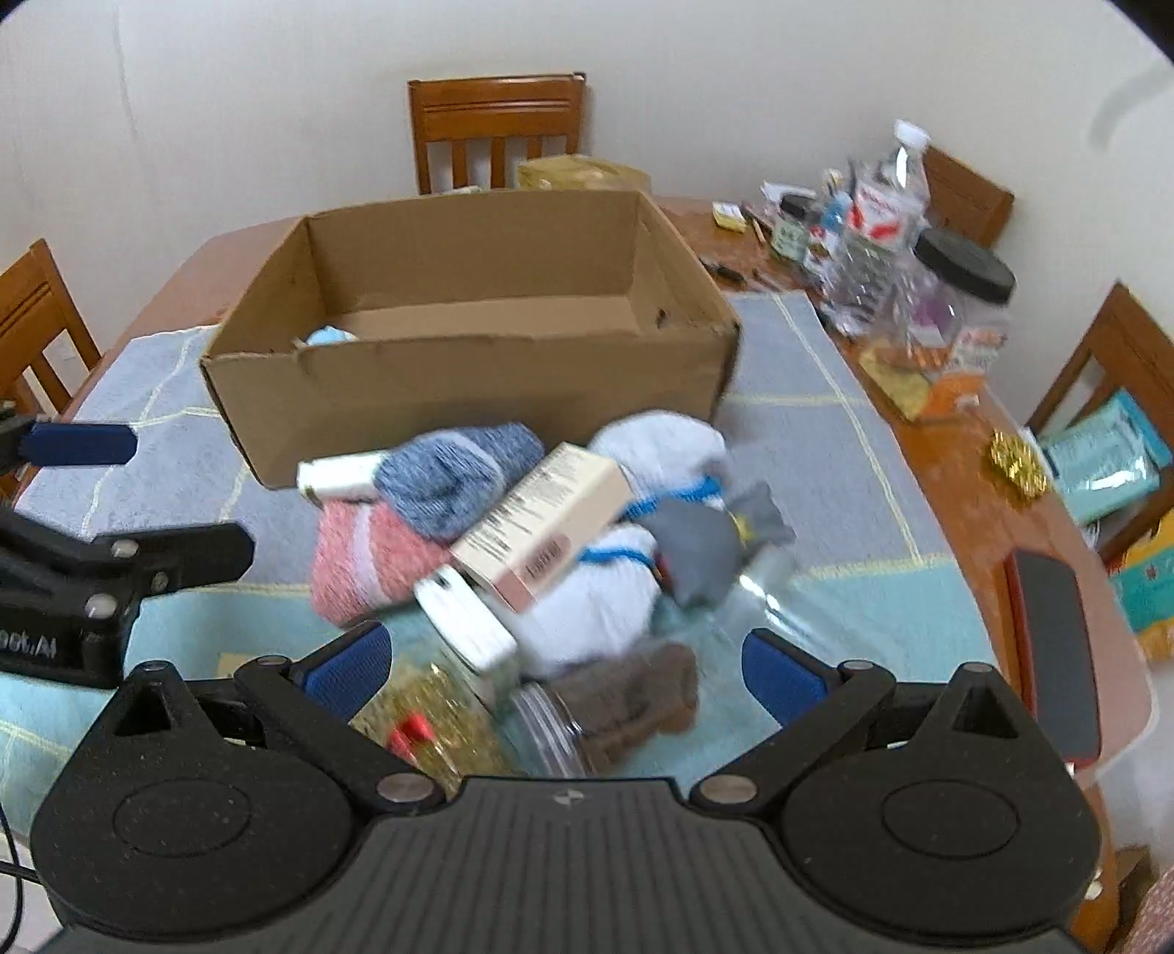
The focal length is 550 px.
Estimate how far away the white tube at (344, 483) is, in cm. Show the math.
Physical span: about 2.4 cm
Edge pixels: (341, 455), (347, 501)
Span in the image = sqrt((347 - 341)^2 + (501 - 455)^2) = 46 px
Distance from the camera = focal length * physical span / span in the image = 550 * 2.4 / 46 = 28.7 cm
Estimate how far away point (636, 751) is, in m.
0.227
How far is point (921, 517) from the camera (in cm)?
31.8
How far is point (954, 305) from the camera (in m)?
0.307
